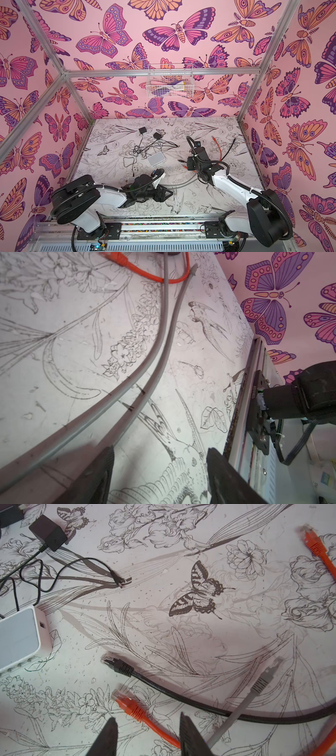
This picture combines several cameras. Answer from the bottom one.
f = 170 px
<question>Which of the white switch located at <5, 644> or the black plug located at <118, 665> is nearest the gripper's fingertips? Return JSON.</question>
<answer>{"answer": "black plug"}</answer>
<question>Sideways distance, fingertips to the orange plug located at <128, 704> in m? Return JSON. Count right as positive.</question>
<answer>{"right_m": -0.019}</answer>
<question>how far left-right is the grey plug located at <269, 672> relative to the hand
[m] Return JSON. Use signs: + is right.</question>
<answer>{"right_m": 0.138}</answer>
